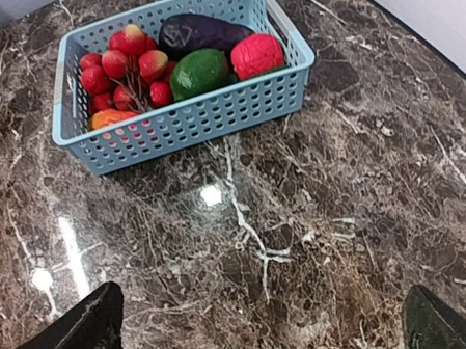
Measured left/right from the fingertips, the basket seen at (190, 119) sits 8 centimeters left.
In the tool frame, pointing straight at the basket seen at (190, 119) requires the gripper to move down.
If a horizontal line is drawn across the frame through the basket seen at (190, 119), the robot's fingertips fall below it.
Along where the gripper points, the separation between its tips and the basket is 28 centimeters.
